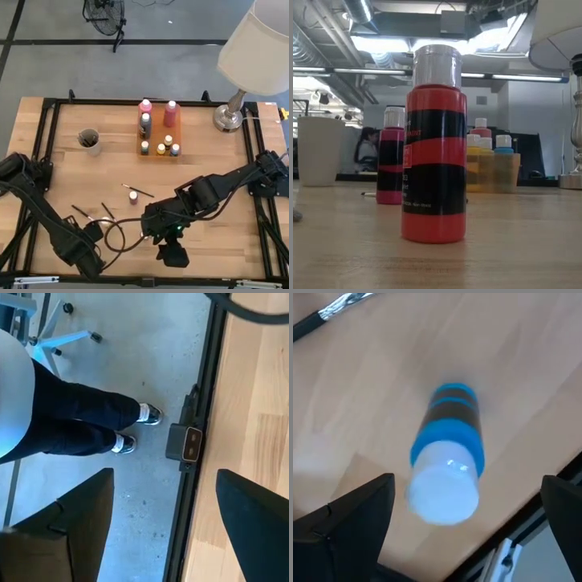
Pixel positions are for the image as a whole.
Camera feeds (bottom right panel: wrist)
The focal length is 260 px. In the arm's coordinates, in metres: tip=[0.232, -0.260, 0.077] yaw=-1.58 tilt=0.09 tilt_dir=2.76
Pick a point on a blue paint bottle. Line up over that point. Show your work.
Blue paint bottle: at (447, 449)
Going straight down, the gripper lands at: (467, 485)
Gap right in the image ≈ -0.008 m
Gap up in the image ≈ 0.018 m
Image right, in the arm's axes = (cos(yaw), sin(yaw)) = (cos(-1.58), sin(-1.58)) = (-0.009, -1.000)
Image up, in the arm's axes = (-sin(yaw), cos(yaw)) = (1.000, -0.009)
Move = gap right * image right + gap up * image up = -0.008 * (-0.009, -1.000) + 0.018 * (1.000, -0.009) = (0.018, 0.008) m
Goal = tip + move = (0.232, -0.260) + (0.018, 0.008) = (0.250, -0.252) m
Distance to move = sqrt(0.018^2 + 0.008^2) = 0.01970 m
Lined up already (within 0.02 m)? 0.01970 < 0.02, so yes
